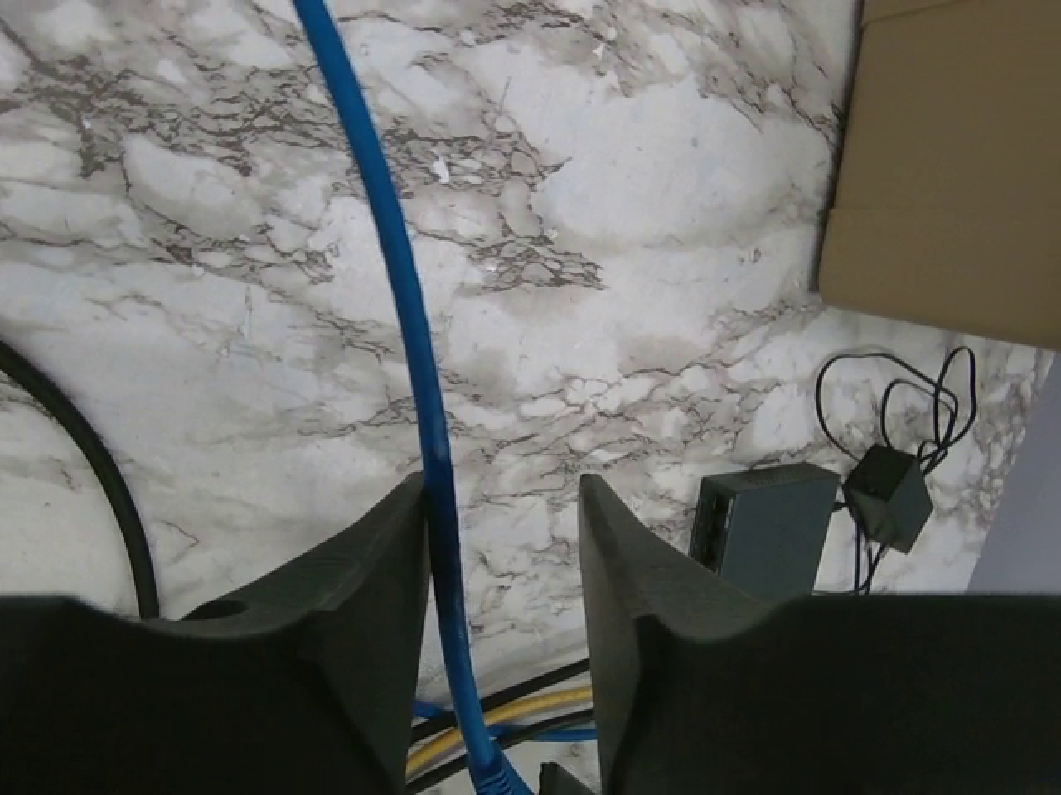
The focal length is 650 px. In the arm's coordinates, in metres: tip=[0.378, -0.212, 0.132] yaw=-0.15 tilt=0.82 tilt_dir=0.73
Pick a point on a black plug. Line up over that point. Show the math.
Black plug: pixel (886, 489)
Spot straight below the gripper: (343, 386)
Gap right in the image ≈ 0.351 m
Gap up in the image ≈ -0.115 m
Image right, in the arm's axes = (cos(yaw), sin(yaw)) = (cos(-0.15), sin(-0.15)) = (0.989, -0.149)
Image up, in the arm's axes = (-sin(yaw), cos(yaw)) = (0.149, 0.989)
Move = gap right × image right + gap up × image up = 0.351 × (0.989, -0.149) + (-0.115) × (0.149, 0.989) = (0.330, -0.166) m
Target = tip + move = (0.378, -0.212) + (0.330, -0.166) = (0.708, -0.378) m
Length of the move = √(0.330² + (-0.166)²) = 0.369 m
Lined up before the move (within 0.02 m)? 0.369 ≥ 0.02, so no
